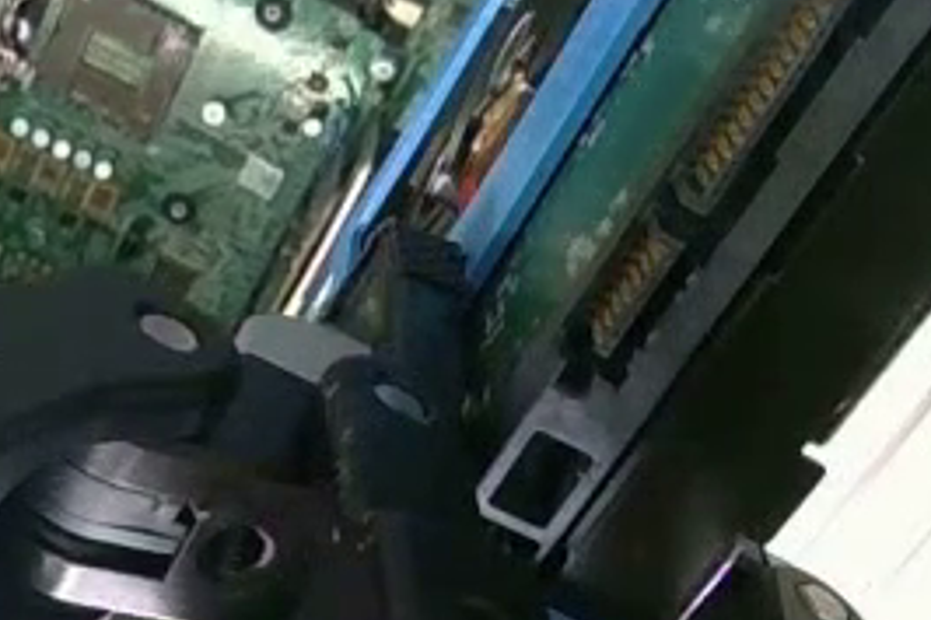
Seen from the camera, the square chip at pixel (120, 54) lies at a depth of 44.2 cm.
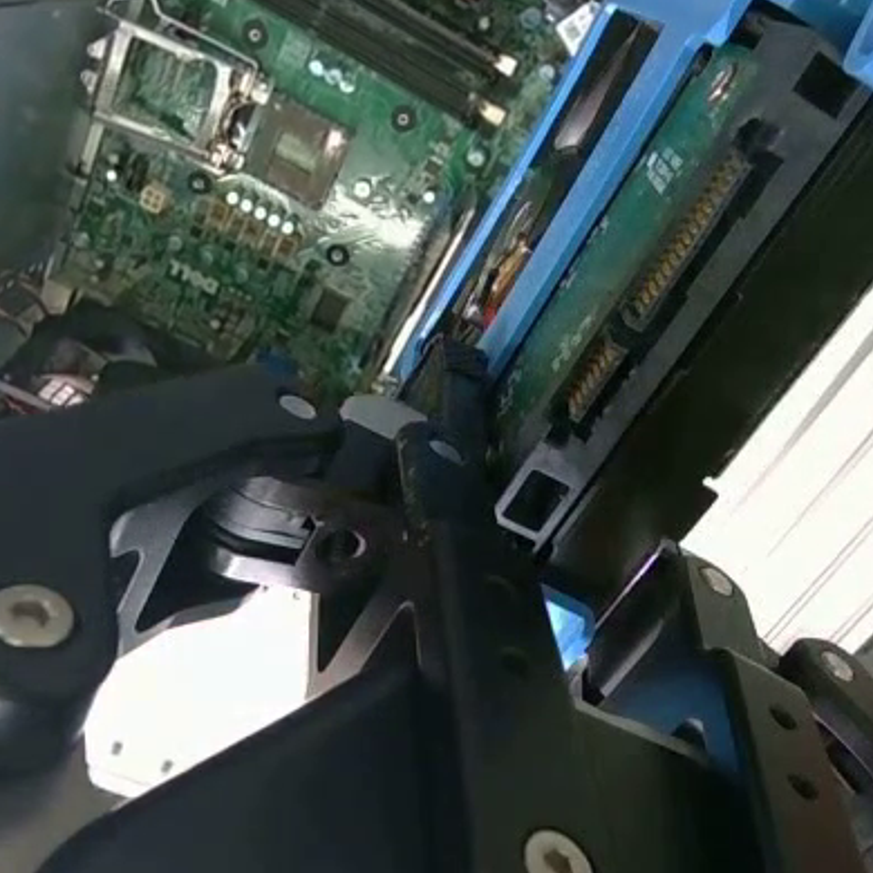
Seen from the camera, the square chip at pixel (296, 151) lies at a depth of 42.3 cm.
